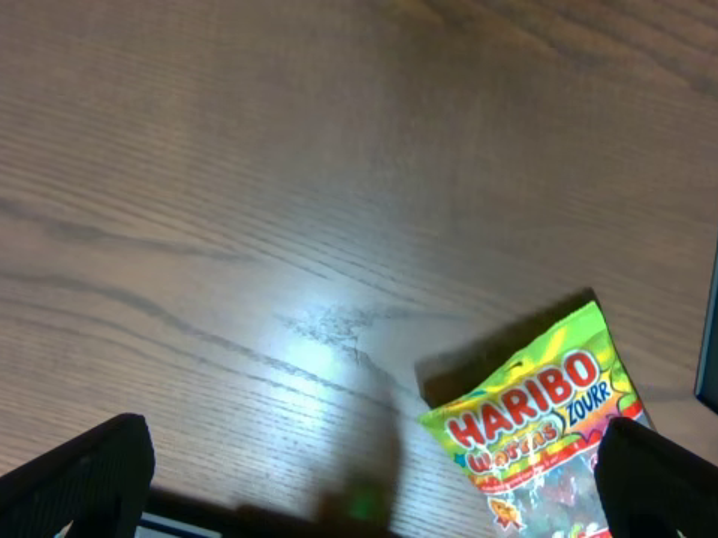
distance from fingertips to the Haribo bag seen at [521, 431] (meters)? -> 0.261
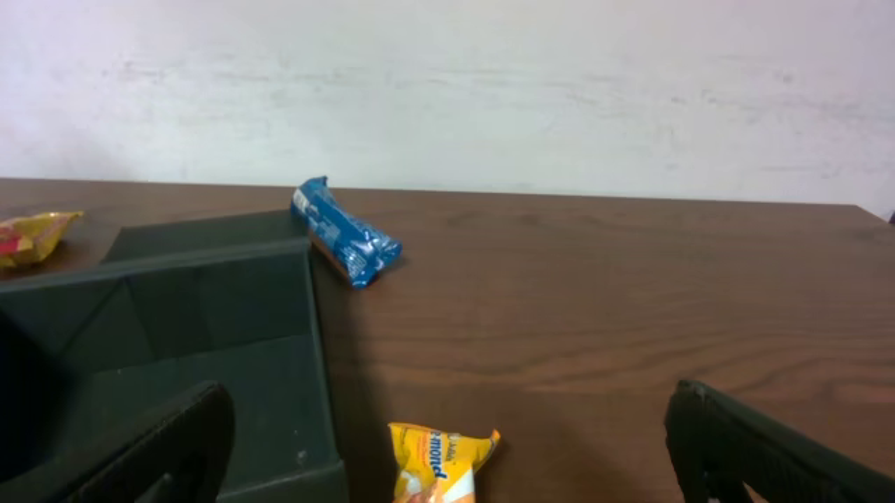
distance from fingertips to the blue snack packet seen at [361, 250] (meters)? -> 0.337
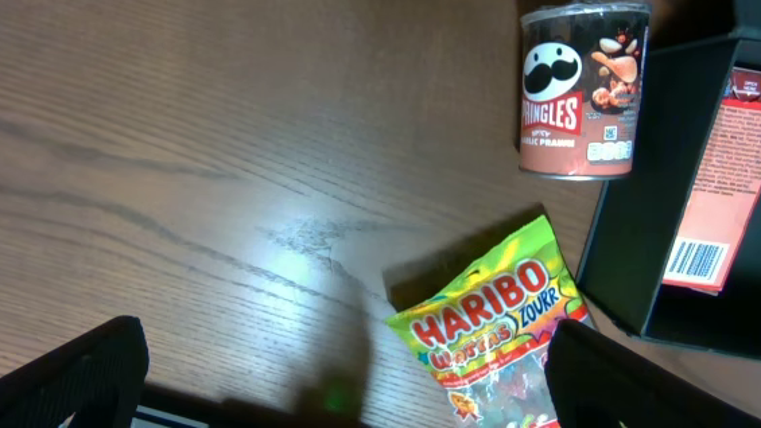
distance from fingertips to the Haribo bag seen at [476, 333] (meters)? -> 0.261
